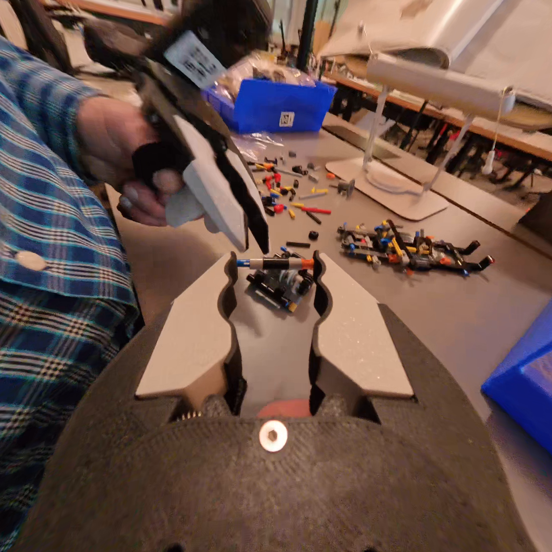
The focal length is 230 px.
the blue bin at x=283, y=104 z distance from camera: 551 millimetres.
the spot at x=517, y=198 depth from viewpoint: 2902 millimetres.
farther target (the spot at x=126, y=224, the spot at x=532, y=293): The spot at x=532, y=293.
spatial distance the spot at x=95, y=250 to the blue bin at x=283, y=104: 581 millimetres.
farther object (the spot at x=65, y=91 | the spot at x=95, y=250): The spot at x=65, y=91.
